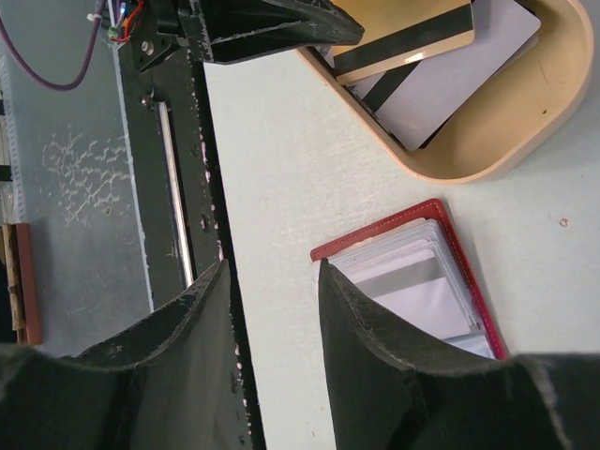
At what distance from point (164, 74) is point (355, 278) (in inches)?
11.73

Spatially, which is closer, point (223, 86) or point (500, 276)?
point (500, 276)

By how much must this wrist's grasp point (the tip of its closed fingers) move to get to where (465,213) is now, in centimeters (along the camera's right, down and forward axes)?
(10.9, -2.4, 9.8)

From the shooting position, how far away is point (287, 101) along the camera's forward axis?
32.1 cm

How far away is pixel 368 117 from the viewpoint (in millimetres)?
247

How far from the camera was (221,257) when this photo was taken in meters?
0.37

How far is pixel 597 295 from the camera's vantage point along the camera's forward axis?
8.35 inches

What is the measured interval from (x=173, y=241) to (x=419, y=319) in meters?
0.26

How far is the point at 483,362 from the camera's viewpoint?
6.6 cm

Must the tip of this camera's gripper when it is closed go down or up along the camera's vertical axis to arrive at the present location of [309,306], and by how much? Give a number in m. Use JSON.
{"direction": "down", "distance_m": 0.047}

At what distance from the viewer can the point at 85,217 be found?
0.52 metres

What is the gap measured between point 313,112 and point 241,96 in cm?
8.0

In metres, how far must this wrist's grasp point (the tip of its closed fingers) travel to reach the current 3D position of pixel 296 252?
0.17

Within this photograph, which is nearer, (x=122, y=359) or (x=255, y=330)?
(x=122, y=359)

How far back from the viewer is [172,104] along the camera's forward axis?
1.332ft

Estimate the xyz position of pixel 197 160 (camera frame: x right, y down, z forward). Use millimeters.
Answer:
(-100, -62, 388)

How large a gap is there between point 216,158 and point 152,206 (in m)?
0.10

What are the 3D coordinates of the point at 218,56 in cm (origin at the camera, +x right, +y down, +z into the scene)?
(-4.2, -8.7, 20.7)

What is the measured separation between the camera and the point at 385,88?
24.4 cm

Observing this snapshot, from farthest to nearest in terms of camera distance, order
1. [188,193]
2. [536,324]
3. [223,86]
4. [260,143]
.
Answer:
[188,193] → [223,86] → [260,143] → [536,324]

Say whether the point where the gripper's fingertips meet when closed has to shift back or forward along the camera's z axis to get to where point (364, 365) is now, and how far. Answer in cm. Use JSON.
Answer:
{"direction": "back", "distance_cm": 7.7}

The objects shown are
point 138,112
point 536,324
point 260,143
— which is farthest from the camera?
point 138,112

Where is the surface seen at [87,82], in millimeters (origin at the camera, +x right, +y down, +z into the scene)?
(-275, -184, 504)

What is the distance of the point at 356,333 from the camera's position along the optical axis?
84mm

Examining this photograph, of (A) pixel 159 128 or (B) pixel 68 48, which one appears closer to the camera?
(A) pixel 159 128

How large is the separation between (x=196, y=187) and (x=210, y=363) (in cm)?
30.9

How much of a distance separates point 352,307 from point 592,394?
6.9 centimetres
